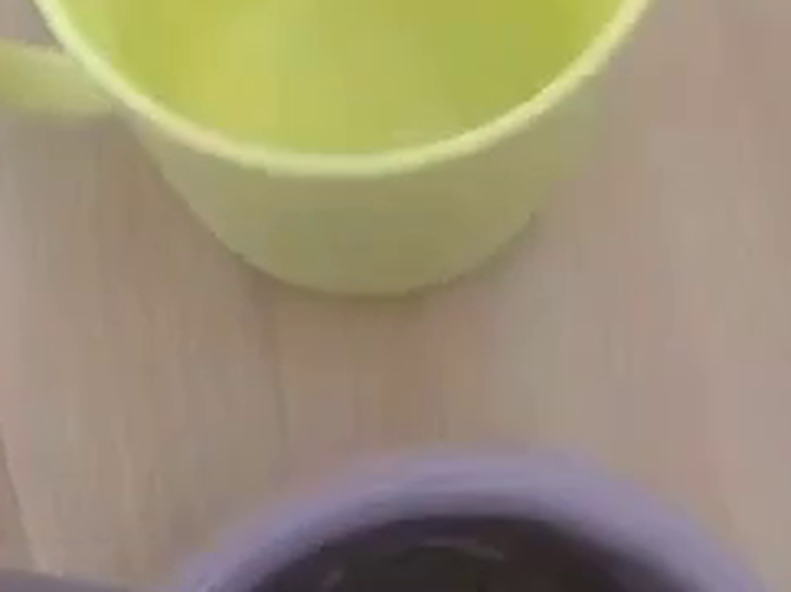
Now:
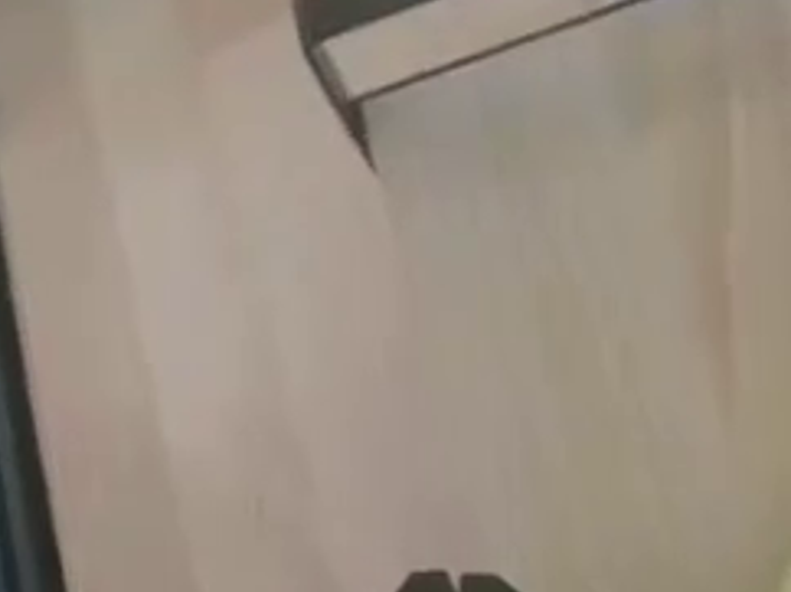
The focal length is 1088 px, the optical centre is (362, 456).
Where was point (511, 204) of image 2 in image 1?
out of view
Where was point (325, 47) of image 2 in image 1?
out of view
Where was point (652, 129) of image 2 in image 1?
out of view
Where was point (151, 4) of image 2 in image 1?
out of view
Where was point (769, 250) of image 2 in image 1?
out of view
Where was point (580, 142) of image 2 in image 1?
out of view
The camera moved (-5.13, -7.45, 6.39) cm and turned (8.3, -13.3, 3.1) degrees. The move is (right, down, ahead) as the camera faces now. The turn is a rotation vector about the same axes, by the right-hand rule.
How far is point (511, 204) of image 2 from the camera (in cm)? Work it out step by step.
Match in image 1: out of view, so can't triangulate
Depth ~ 20.7 cm
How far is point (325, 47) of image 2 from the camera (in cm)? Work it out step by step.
Match in image 1: out of view, so can't triangulate
Depth ~ 19.5 cm
